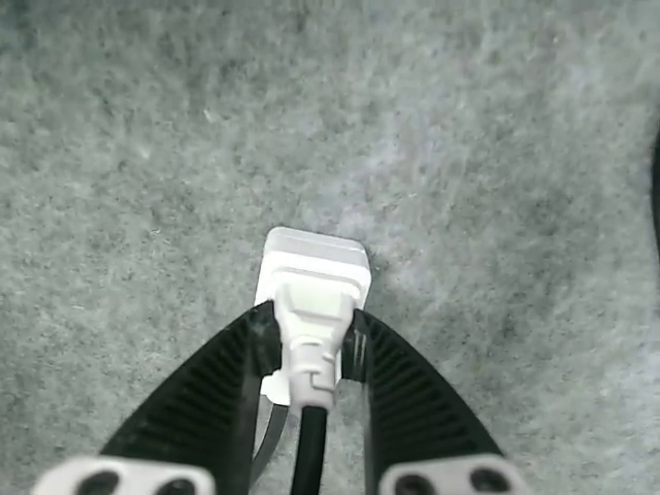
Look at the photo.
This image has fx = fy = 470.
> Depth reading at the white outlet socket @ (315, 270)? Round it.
It's roughly 5 in from the lens.
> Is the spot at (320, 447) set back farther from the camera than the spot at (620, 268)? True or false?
false
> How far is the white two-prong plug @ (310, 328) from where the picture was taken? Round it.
Roughly 5 in from the viewpoint.
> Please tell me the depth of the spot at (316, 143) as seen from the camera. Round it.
It's 5 in away.
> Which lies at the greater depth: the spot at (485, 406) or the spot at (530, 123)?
Looks like the spot at (485, 406).
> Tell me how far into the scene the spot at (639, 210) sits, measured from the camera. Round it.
About 5 in.
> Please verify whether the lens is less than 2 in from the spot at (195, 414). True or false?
false
